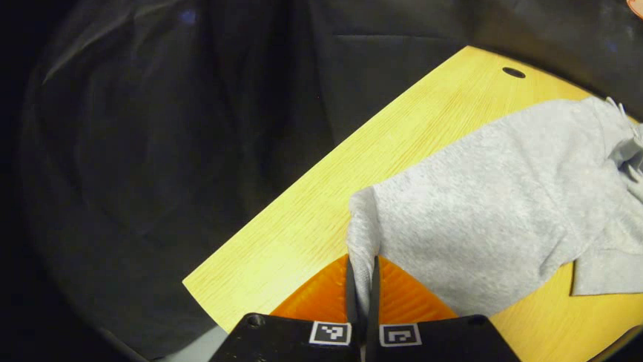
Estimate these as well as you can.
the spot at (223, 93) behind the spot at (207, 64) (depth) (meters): 0.062
